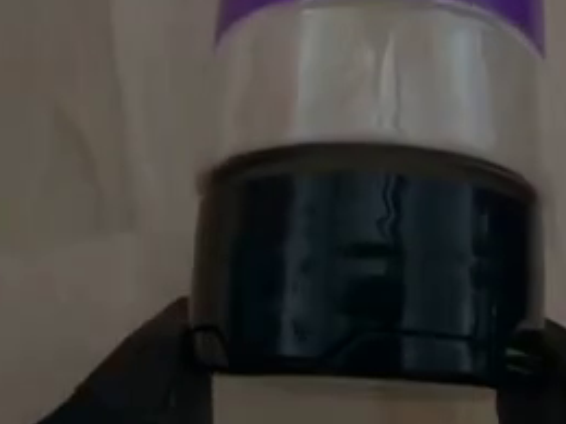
range to the black lid at (368,268): 3.0 inches
the black lid at (368,268) width, estimated: 1.0 inches
the black lid at (368,268) long side: 1.6 inches
